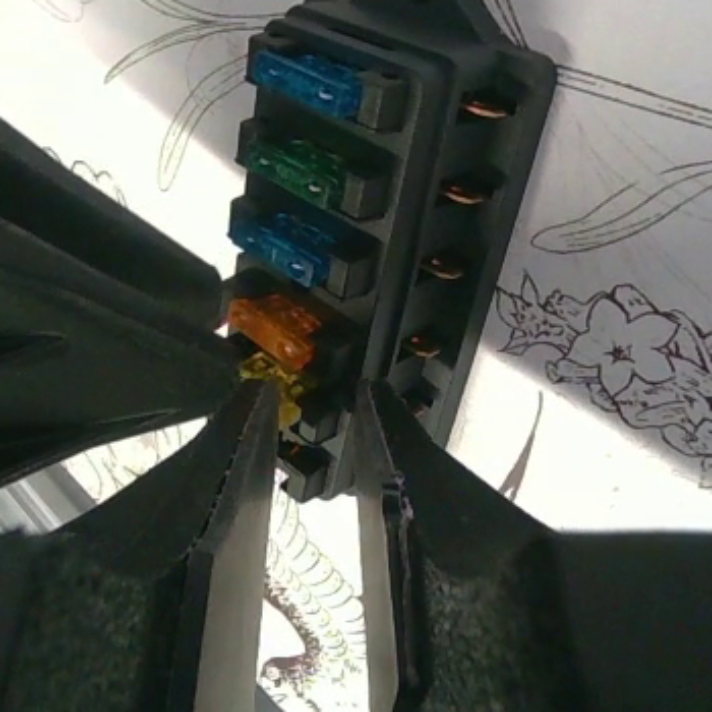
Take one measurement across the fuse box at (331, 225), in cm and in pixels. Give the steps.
True size: about 5.1 cm
Endpoints: (230, 214), (505, 245)
Size in pixels = sqrt((505 - 230)^2 + (245 - 214)^2) = 277 px
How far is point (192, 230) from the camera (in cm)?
21.2
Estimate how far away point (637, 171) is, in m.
0.13
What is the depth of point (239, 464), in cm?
9.8
